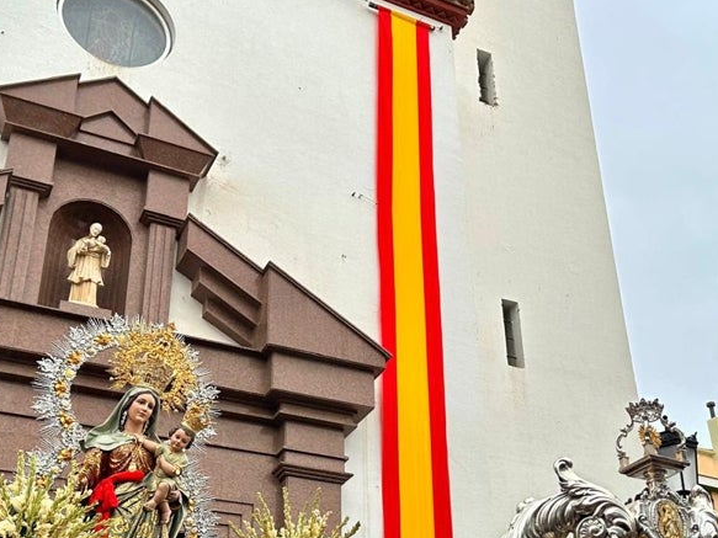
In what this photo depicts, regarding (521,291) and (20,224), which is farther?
(521,291)

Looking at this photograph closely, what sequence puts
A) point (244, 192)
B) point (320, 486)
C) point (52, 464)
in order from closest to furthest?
1. point (52, 464)
2. point (320, 486)
3. point (244, 192)

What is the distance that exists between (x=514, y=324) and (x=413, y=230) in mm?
1670

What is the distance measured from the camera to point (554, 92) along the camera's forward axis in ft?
43.4

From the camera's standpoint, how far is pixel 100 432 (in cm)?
658

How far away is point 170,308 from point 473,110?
5.21 meters

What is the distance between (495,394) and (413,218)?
1.85 meters

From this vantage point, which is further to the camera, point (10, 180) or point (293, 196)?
point (293, 196)

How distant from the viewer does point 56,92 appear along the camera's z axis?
8.82 m

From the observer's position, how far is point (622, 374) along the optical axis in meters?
11.2

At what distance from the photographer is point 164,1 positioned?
10433 millimetres

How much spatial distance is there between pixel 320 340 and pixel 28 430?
2324 millimetres

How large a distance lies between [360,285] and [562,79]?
206 inches

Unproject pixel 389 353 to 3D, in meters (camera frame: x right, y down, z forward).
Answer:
(0.26, 0.70, 8.93)

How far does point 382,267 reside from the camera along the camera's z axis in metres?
9.77

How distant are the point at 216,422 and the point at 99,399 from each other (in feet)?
2.94

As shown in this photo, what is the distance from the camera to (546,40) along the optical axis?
13.8 meters

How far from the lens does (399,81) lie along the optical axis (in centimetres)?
1121

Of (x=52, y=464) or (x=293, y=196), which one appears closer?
(x=52, y=464)

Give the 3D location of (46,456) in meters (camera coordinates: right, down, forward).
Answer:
(-1.99, 1.19, 6.91)

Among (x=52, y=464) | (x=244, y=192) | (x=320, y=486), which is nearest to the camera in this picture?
(x=52, y=464)

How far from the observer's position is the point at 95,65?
964 centimetres

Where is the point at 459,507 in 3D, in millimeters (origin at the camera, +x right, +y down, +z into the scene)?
(807, 1909, 8577)
